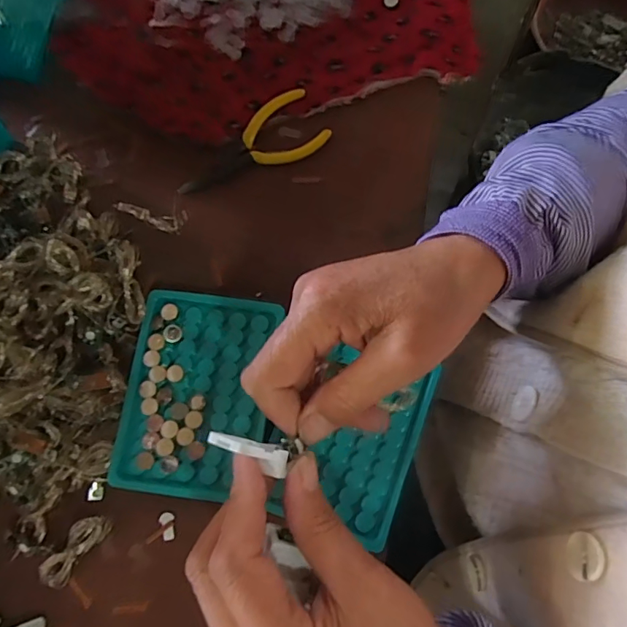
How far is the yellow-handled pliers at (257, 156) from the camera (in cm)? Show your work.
Edge pixels: (178, 193), (331, 130)
Real size across the view ≈ 12.8 cm
Apparent size = √((331 − 178)² + (193 − 130)²) = 165 px
Focal length ≈ 470 px
Depth = focal length × real size / apparent size = 470 × 12.8 / 165 = 36.5 cm
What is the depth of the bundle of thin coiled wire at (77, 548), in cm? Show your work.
Edge pixels: (102, 516), (45, 585)
Real size across the view ≈ 5.9 cm
Apparent size = √((102 − 45)² + (585 − 516)²) = 89 px
Depth = focal length × real size / apparent size = 470 × 5.9 / 89 = 31.2 cm
